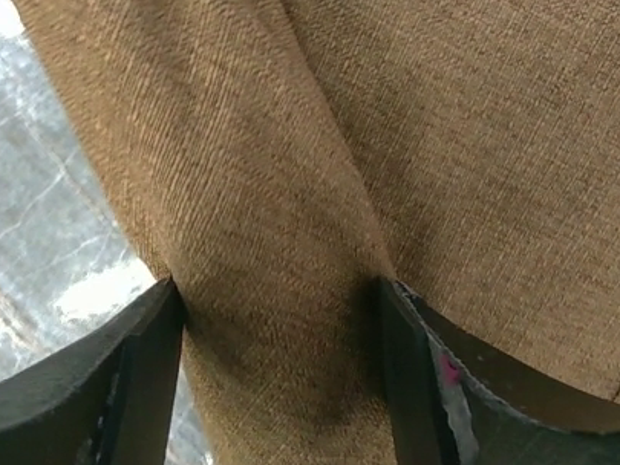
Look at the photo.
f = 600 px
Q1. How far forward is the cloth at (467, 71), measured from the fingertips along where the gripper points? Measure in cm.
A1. roughly 3.7 cm

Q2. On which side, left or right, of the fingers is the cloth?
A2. right

